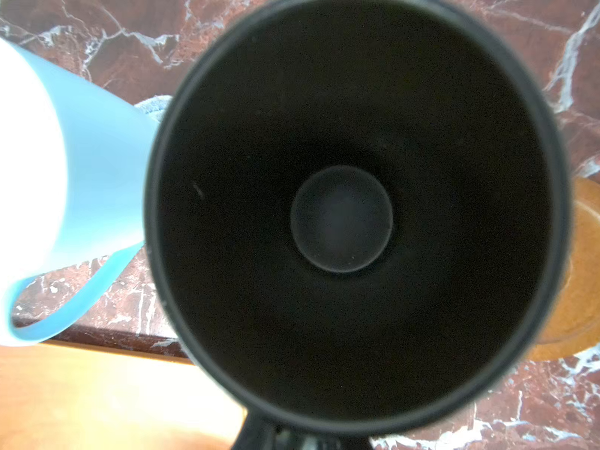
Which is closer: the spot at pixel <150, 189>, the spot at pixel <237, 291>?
The spot at pixel <150, 189>.
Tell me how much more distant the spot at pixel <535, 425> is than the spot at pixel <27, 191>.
Approximately 9.4 cm.
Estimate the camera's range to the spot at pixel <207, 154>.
Approximately 7.5 cm.
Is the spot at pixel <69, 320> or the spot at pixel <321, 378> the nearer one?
The spot at pixel <321, 378>.
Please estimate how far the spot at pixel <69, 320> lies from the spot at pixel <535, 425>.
Approximately 29.6 cm.
